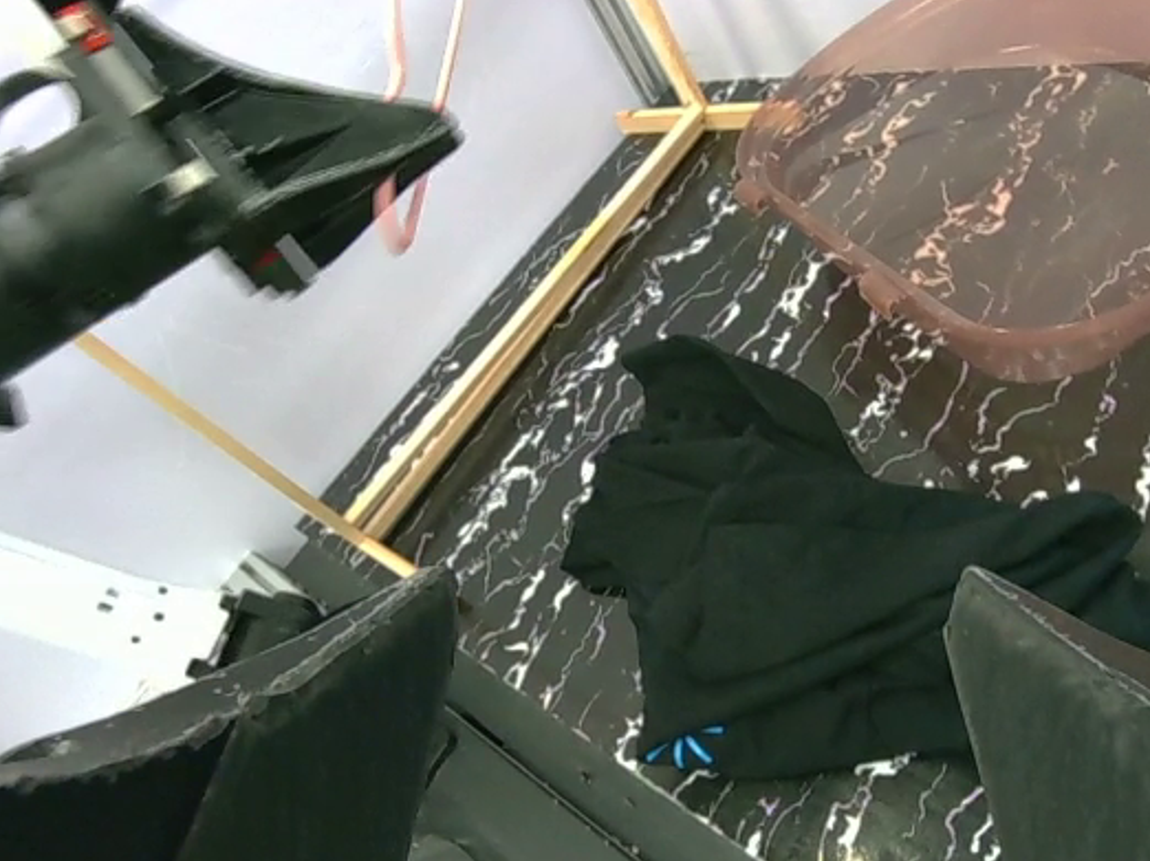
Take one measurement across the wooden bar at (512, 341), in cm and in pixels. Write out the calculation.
Actual span ≈ 57.3 cm
Endpoints: (362, 528), (699, 110)
Span in pixels = √((699 − 362)² + (528 − 110)²) = 537 px
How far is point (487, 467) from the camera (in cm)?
79.6
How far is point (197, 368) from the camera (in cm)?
80.4
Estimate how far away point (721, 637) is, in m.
0.500
